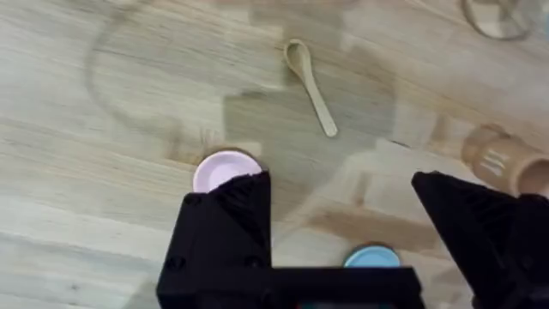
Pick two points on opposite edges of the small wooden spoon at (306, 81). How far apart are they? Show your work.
Actual size ~ 10.8 cm
Opposite edges: (291, 39), (326, 134)
Size in pixels = sqrt((326 - 291)**2 + (134 - 39)**2) = 101 px
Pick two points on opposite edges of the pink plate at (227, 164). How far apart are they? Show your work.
Actual size ~ 6.8 cm
Opposite edges: (193, 179), (251, 157)
Size in pixels = sqrt((251 - 193)**2 + (179 - 157)**2) = 62 px
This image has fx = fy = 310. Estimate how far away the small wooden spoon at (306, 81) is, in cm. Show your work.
Distance from the camera = focal length * actual size / size in pixels = 310 * 10.8 / 101 = 33.1 cm
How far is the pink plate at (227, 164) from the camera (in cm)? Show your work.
Distance from the camera = focal length * actual size / size in pixels = 310 * 6.8 / 62 = 34.0 cm
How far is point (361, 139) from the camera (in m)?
0.359
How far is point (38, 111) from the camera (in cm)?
31.1
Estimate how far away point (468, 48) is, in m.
0.338
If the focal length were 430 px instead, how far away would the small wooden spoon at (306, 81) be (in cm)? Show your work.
Distance from the camera = focal length * actual size / size in pixels = 430 * 10.8 / 101 = 46.0 cm
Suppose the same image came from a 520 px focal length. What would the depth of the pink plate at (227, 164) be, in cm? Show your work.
Distance from the camera = focal length * actual size / size in pixels = 520 * 6.8 / 62 = 57.0 cm
